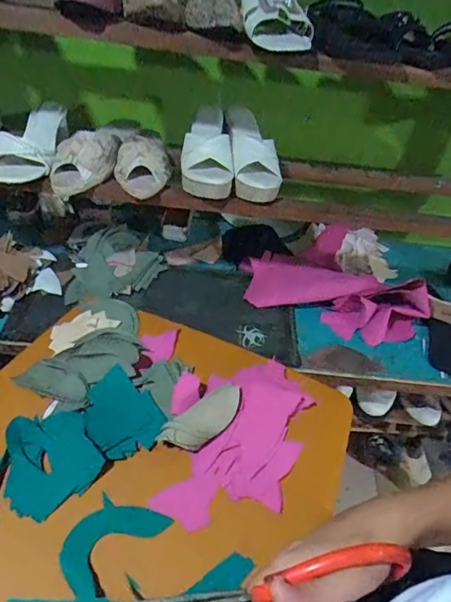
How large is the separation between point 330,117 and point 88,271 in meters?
0.616

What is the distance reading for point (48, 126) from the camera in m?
0.844

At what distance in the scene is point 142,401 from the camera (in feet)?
2.017

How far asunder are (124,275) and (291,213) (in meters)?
0.390

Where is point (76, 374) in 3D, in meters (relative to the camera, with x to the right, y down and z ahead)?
(-0.209, 0.103, 0.641)

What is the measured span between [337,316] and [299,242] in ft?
0.771

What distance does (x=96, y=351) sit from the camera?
648 mm

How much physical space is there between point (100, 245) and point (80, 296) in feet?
0.415

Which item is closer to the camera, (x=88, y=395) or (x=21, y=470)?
(x=21, y=470)

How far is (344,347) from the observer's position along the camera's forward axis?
92.4 centimetres

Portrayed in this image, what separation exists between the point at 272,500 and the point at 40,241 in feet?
2.821

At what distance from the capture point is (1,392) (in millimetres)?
626

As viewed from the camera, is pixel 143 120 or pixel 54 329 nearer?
pixel 54 329

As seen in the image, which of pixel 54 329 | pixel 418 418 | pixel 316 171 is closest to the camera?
pixel 54 329

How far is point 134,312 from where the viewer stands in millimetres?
773

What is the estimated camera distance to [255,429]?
609 mm

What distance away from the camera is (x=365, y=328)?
38.65 inches

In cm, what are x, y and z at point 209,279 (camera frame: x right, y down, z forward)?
(-3.3, -4.6, 97.4)

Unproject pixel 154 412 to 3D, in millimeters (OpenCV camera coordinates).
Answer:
(-95, 148, 608)

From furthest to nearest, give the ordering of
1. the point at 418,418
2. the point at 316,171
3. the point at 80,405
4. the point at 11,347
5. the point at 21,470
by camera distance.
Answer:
the point at 418,418, the point at 316,171, the point at 11,347, the point at 80,405, the point at 21,470

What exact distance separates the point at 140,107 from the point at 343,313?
66.8 centimetres

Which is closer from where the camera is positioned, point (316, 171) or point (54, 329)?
point (54, 329)

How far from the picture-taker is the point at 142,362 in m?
0.687
